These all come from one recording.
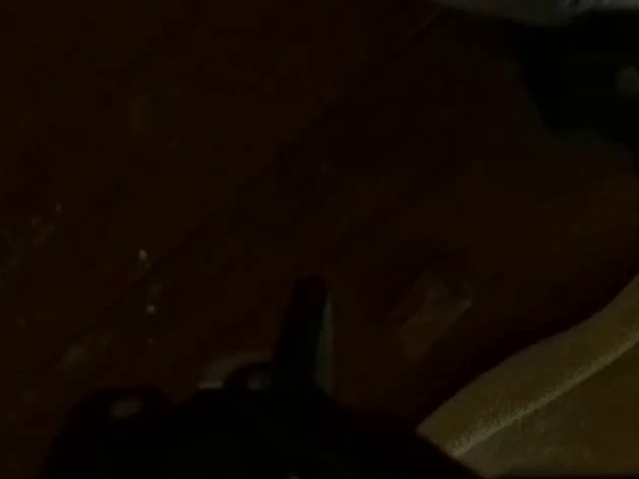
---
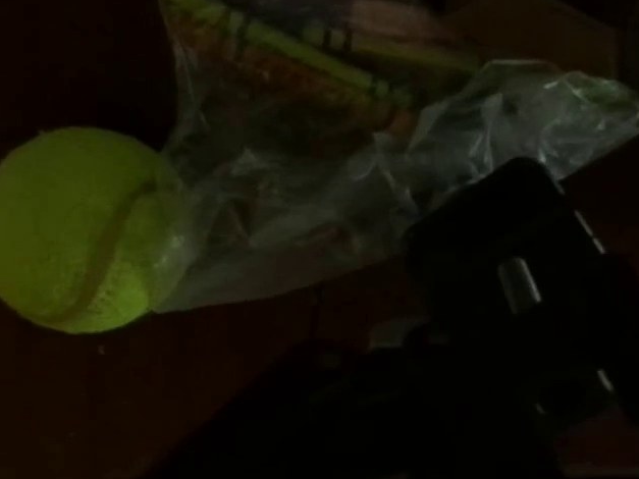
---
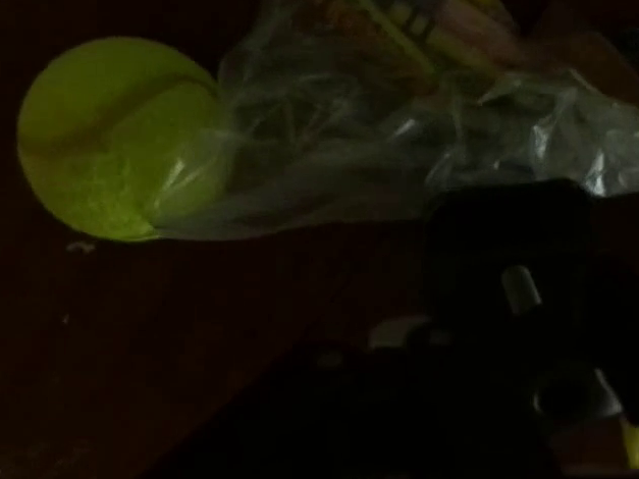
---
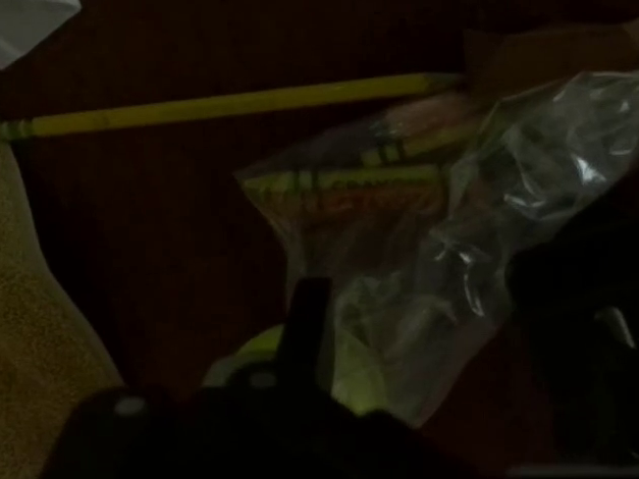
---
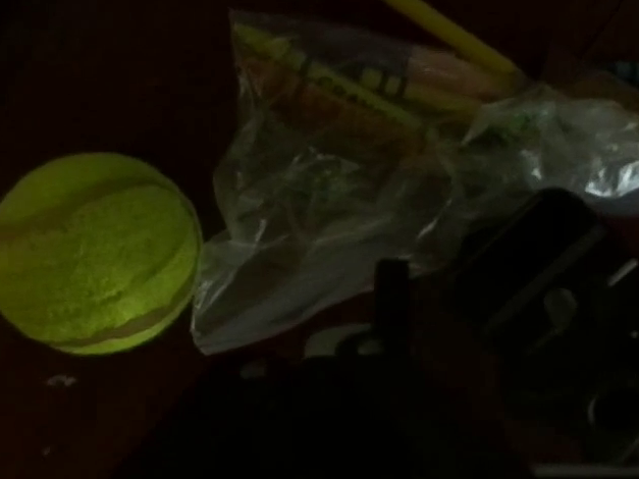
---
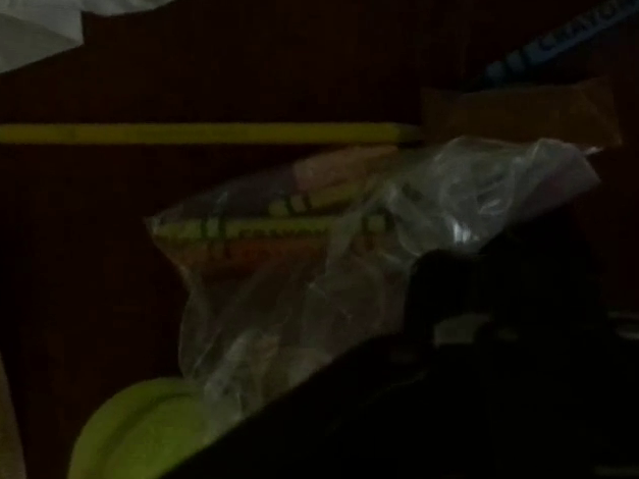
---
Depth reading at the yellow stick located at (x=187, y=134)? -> 0.273 metres.
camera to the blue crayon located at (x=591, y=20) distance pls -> 0.235 metres.
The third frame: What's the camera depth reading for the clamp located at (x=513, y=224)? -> 0.192 metres.
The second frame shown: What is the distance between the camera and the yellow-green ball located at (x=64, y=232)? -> 0.217 metres.
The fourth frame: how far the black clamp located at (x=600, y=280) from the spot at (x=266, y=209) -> 0.121 metres.
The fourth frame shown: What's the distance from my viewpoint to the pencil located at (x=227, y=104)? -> 0.271 metres.
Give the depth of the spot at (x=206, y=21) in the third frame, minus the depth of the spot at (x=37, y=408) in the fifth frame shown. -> -0.047 metres.
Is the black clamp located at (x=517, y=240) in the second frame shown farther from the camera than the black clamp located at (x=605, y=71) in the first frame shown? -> No.
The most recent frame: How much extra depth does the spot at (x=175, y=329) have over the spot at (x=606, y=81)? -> 0.061 metres.
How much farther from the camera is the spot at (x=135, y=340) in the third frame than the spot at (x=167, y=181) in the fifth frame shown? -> 0.072 metres.
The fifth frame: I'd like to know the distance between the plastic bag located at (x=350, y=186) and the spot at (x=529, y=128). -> 0.055 metres.
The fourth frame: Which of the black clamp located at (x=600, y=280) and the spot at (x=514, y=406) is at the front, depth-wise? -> The black clamp located at (x=600, y=280).
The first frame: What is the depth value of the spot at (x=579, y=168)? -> 0.397 metres.
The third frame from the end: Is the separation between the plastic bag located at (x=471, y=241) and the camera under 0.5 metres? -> Yes.
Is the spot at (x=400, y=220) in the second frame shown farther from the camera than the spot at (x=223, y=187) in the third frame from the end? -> No.
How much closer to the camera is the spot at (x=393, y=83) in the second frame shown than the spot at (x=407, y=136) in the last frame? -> 0.045 metres.
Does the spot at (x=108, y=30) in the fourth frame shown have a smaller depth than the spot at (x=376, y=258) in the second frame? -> No.
